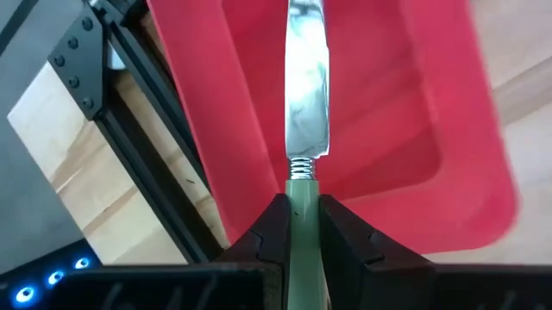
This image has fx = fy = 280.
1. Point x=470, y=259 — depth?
7.1 inches
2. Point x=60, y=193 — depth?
11.5 inches
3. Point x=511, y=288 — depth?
1.4 inches
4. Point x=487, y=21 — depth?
6.0 inches
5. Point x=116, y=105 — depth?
9.2 inches
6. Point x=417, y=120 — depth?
6.8 inches
